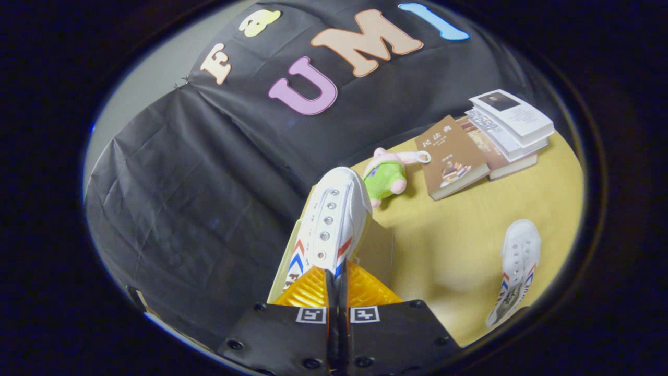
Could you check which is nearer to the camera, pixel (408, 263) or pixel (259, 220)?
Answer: Pixel (408, 263).
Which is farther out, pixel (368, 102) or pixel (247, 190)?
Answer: Pixel (247, 190).
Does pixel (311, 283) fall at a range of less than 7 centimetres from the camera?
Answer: No.
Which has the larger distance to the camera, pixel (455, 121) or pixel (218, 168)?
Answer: Pixel (218, 168).
